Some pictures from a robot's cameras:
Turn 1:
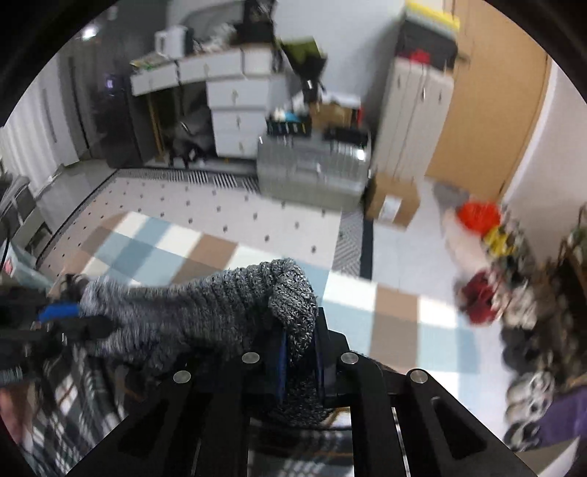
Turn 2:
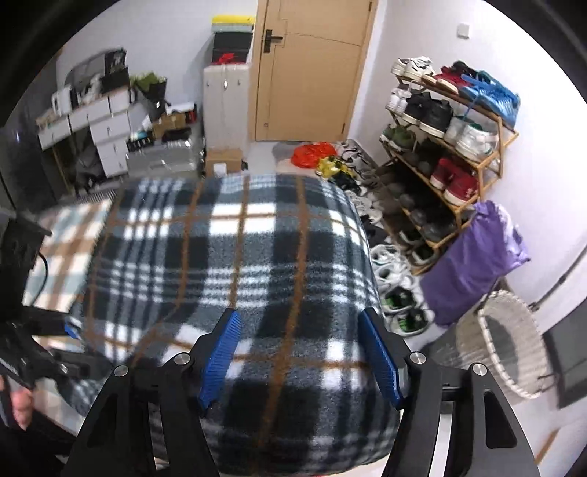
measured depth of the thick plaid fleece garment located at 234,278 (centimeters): 13.3
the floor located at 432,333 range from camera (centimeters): 75.0
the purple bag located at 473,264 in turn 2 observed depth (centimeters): 59.4
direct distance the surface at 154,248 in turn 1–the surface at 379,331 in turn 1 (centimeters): 32.5
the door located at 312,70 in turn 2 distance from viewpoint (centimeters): 142.8
